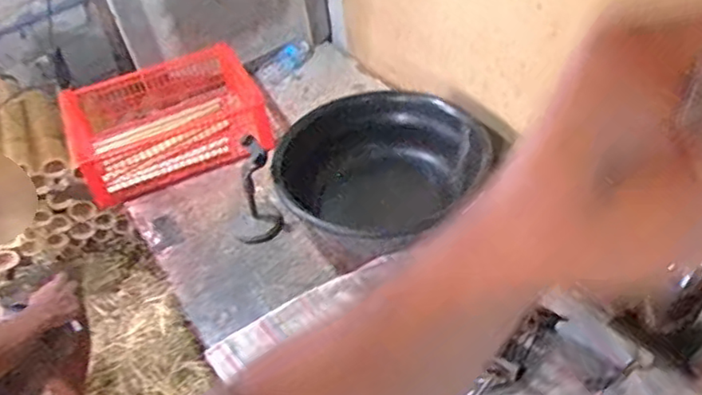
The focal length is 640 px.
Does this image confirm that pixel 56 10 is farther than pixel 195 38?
Yes

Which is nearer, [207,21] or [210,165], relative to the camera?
[210,165]

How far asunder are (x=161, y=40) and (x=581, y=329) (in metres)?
1.193

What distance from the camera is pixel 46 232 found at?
1.890 metres

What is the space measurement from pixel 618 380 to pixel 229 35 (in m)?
1.280

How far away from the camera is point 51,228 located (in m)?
1.888

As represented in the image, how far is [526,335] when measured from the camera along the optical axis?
1.061m

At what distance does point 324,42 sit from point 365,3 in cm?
24.8

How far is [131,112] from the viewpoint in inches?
65.23

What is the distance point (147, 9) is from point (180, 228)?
54.9 centimetres

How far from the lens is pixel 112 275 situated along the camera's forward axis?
6.304 feet

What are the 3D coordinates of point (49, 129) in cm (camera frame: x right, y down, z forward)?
(-84.6, -19.1, 178.9)

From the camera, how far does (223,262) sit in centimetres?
133.3

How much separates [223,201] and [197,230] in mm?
91

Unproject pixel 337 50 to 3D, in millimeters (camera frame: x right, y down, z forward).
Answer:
(-41, -430, 1865)

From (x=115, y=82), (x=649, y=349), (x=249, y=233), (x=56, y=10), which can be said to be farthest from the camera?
(x=56, y=10)

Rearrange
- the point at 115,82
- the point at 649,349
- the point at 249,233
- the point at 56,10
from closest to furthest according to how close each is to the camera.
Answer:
the point at 649,349 → the point at 249,233 → the point at 115,82 → the point at 56,10

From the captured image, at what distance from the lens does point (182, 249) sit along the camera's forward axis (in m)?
1.379

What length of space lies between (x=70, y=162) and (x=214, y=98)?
0.466 meters

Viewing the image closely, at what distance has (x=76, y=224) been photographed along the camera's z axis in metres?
1.912

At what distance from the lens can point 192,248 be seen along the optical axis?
138.5 cm

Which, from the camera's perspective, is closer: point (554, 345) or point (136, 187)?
point (554, 345)

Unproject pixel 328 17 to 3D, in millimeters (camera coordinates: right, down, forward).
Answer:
(-66, -519, 1841)
